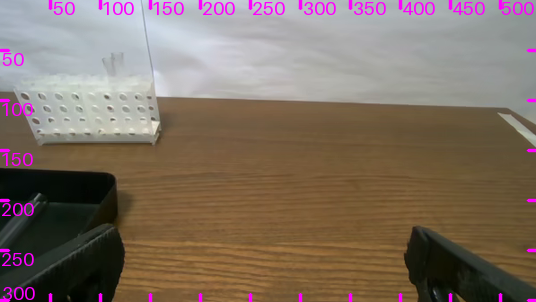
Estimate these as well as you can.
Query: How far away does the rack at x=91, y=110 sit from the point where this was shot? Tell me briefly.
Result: 42.8 cm or so.
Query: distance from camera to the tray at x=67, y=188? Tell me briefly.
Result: 32.9 cm.
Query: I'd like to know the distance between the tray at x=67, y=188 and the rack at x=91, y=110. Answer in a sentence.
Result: It's about 14.6 cm.
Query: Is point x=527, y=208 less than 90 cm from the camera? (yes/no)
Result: Yes
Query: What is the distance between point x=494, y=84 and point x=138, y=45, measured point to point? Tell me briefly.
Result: approx 73.5 cm
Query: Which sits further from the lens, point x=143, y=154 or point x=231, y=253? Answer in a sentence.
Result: Point x=143, y=154 sits farther back.
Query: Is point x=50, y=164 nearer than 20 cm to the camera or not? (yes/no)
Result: No
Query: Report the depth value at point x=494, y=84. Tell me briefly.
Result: Around 62.6 cm.
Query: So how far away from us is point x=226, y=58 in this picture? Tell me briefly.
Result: About 58.5 cm from the camera.
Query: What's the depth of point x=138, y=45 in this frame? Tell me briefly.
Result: About 56.8 cm.
